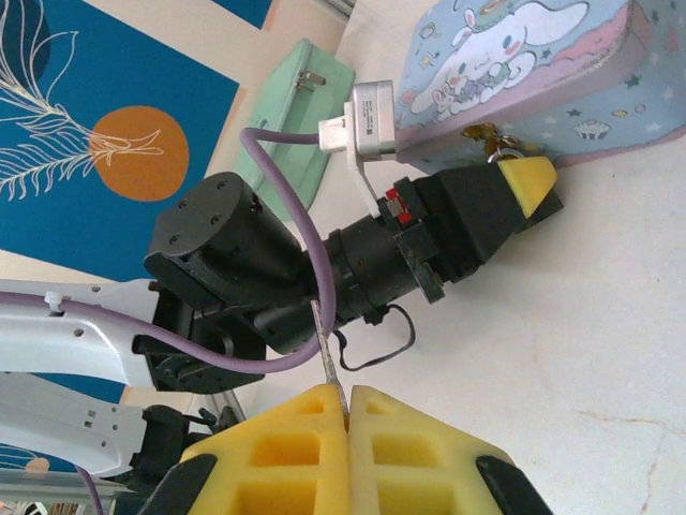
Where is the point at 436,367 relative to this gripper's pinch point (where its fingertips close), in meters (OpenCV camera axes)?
(0.068, 0.046, 0.209)

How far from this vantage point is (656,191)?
214mm

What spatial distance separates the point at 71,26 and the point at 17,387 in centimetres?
57.9

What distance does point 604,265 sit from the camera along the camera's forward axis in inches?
8.83

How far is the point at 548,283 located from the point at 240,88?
0.706 m

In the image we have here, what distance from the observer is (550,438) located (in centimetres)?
21.8

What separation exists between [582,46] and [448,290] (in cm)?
18.0

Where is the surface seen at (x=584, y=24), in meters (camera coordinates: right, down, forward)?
(0.112, -0.107, 0.191)

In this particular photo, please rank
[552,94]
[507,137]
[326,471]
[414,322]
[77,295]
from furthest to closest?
[414,322], [77,295], [507,137], [552,94], [326,471]

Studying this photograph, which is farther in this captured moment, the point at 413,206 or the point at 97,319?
the point at 97,319

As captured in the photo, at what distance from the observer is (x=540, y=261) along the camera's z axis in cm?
25.9

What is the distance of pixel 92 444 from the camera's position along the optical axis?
41.4cm

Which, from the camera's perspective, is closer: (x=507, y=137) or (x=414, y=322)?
(x=507, y=137)

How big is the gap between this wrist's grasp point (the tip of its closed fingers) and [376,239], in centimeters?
16.2

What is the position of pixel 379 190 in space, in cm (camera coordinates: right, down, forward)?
(4.3, -7.3, 46.2)

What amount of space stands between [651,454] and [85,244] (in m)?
0.784

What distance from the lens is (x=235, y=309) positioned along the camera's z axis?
0.242 m

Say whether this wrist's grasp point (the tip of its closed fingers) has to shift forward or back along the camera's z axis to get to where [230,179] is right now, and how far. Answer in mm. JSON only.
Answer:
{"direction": "forward", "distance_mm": 129}

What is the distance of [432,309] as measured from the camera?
12.93 inches

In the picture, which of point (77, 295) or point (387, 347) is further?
point (387, 347)

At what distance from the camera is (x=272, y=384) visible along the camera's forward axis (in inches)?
21.02

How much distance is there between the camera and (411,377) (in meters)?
0.323

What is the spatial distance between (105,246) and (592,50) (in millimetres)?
752

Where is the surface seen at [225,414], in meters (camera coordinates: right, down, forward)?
(-0.170, 0.231, 0.617)

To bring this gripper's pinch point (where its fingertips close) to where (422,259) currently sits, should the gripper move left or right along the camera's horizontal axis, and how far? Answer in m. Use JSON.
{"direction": "right", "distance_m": 0.042}

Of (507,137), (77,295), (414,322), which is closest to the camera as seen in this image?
(507,137)

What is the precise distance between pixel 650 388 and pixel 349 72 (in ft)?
1.920
